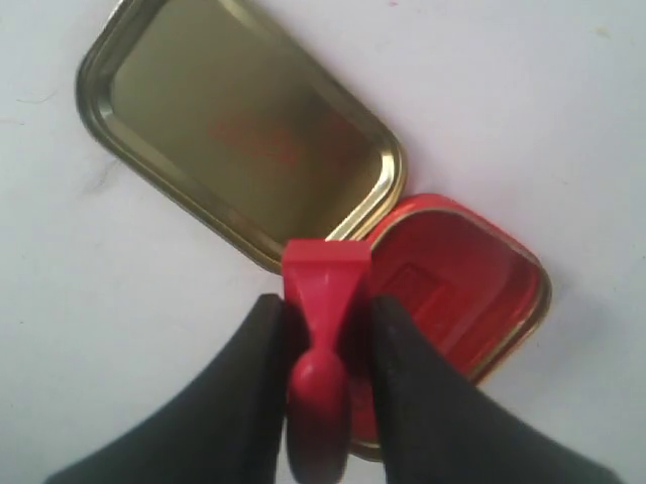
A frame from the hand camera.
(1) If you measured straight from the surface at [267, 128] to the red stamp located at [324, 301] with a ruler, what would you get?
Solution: 12.3 centimeters.
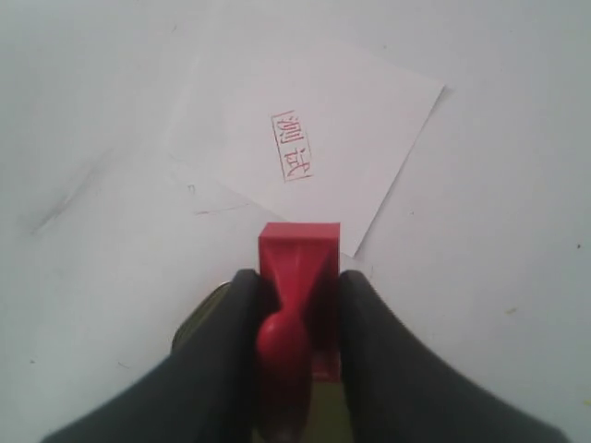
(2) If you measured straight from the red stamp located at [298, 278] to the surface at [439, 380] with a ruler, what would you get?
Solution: 4.4 centimeters.
